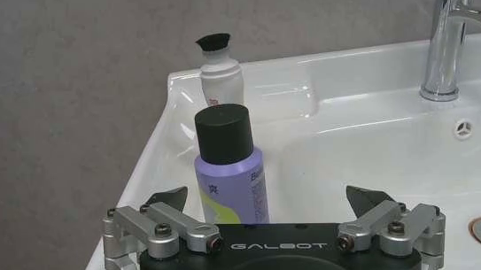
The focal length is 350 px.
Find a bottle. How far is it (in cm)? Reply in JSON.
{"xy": [221, 73], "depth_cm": 32.0}
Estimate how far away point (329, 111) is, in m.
0.507
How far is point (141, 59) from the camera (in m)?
0.532
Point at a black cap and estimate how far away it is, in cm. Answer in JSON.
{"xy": [215, 42], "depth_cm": 32.0}
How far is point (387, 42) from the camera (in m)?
0.543
